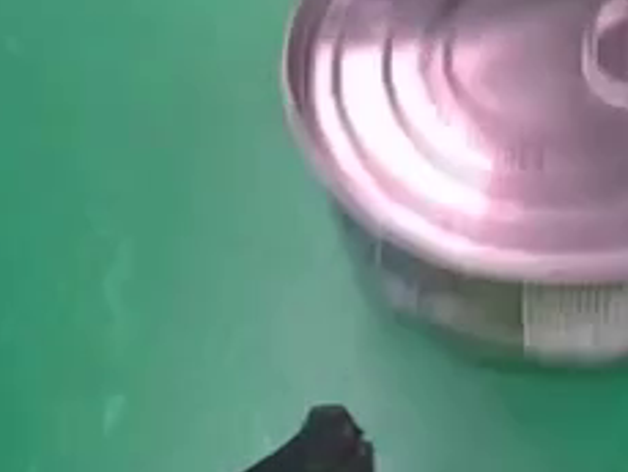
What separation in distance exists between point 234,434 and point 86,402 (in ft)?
0.091

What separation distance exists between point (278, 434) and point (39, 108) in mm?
91

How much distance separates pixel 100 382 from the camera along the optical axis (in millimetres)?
163

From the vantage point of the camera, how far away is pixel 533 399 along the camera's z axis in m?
0.143

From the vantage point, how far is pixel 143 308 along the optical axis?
16.9cm

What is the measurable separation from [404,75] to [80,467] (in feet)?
0.276

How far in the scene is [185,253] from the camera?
0.173m

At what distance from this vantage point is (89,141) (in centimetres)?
19.2

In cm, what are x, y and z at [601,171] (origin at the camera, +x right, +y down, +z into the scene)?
(4.2, -1.0, 12.6)

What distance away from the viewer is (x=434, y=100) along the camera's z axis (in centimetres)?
13.8

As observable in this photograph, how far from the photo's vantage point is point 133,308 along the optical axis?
169 mm

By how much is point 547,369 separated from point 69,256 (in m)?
0.092

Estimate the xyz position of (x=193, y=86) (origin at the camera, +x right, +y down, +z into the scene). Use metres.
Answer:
(-0.023, -0.030, 0.194)

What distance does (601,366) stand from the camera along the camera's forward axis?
0.142 m

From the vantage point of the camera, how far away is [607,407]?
0.456 feet

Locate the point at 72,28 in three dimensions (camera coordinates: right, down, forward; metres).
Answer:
(-0.051, -0.045, 0.210)
